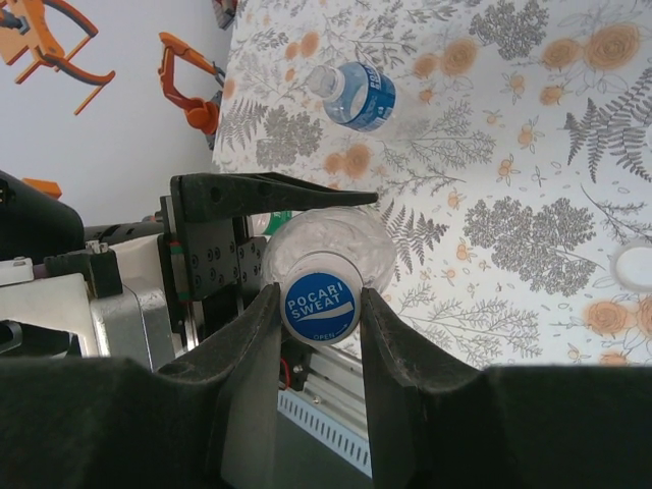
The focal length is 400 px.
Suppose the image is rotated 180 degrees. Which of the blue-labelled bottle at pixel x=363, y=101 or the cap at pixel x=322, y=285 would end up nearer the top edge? the cap
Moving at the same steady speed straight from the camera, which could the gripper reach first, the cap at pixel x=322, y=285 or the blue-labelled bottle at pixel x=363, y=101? the cap
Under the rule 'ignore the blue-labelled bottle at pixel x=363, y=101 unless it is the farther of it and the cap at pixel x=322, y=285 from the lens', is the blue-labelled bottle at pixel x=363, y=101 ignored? no
